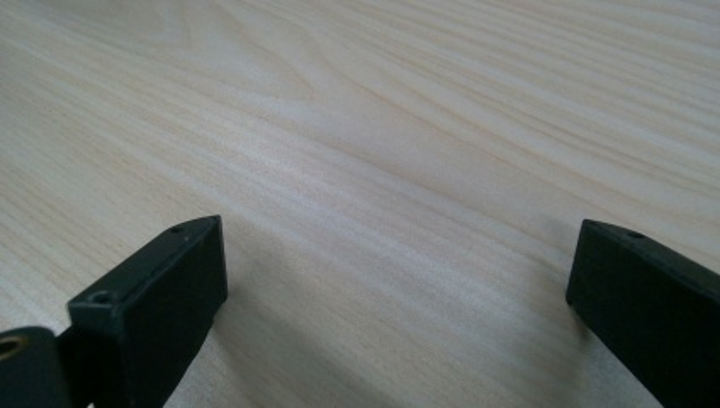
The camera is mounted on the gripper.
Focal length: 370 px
Which is nearer to us in this shot, pixel x=697, y=165 or pixel x=469, y=369? pixel x=469, y=369
Which is nearer to us in this shot, pixel x=46, y=80 or pixel x=523, y=201? pixel x=523, y=201
What depth does the camera see pixel x=133, y=141 at? (in cm) 12.2 cm
For this image, determine the depth of pixel x=656, y=165. (in cm) 11.7 cm
How far off is pixel x=681, y=82 from whoever took this picture? (in cm) 13.4 cm
